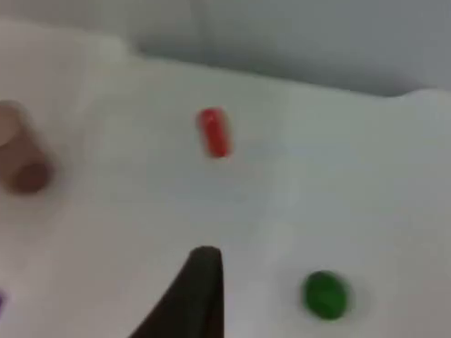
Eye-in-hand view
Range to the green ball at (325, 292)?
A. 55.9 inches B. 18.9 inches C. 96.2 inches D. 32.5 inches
B
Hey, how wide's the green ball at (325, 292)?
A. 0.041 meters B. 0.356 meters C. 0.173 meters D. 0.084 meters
A
